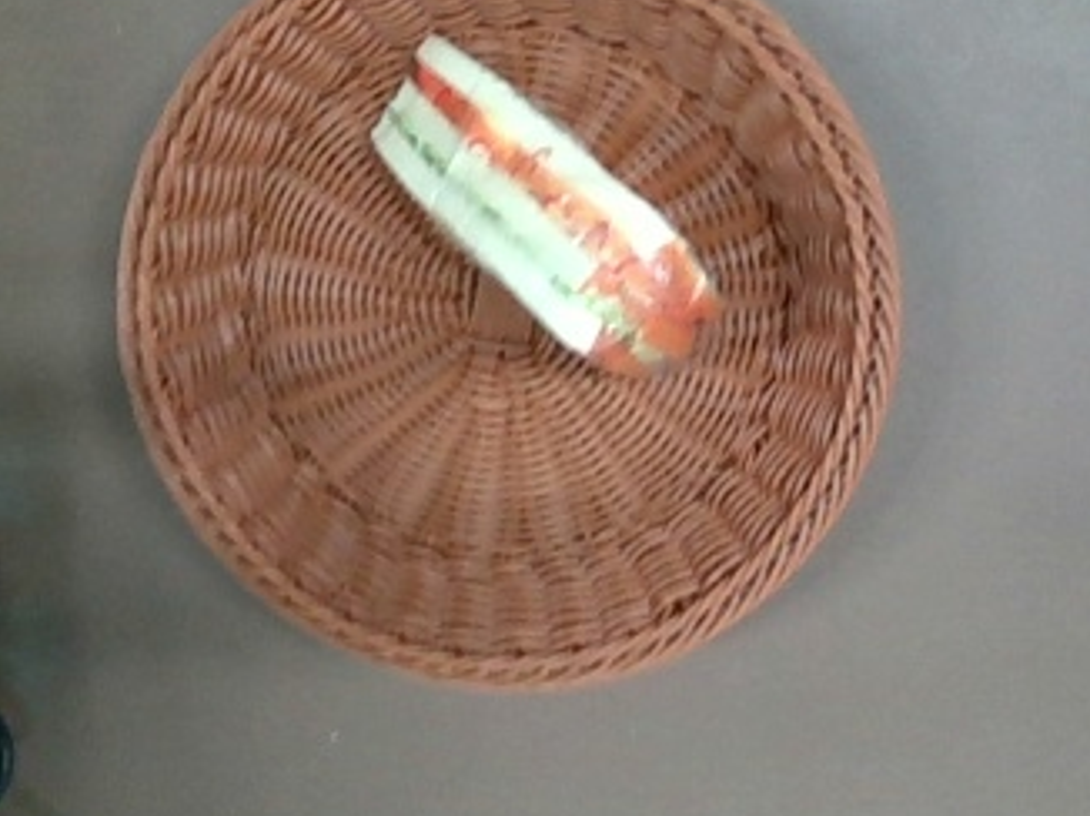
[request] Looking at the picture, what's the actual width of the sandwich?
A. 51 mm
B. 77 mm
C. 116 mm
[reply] A.
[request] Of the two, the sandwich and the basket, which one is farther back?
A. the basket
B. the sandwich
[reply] A.
